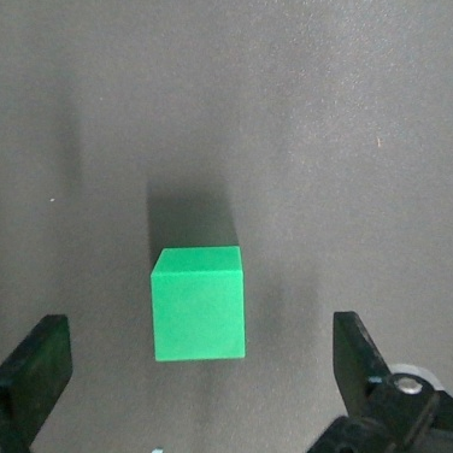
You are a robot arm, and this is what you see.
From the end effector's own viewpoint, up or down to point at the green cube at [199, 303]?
up

